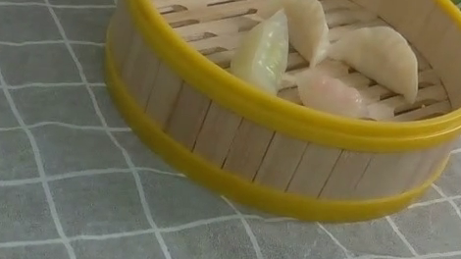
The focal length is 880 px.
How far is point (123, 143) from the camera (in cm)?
50.2
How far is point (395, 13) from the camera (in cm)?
58.4
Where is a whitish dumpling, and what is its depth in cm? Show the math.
Location: (373, 48)
Edge pixels: (345, 34), (417, 75)
Apparent span = sqrt((417 - 345)**2 + (75 - 34)**2) = 83 px
Real span ~ 5.1 cm
Depth = focal length * real span / apparent span = 880 * 5.1 / 83 = 54.1 cm
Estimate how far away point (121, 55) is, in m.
0.50
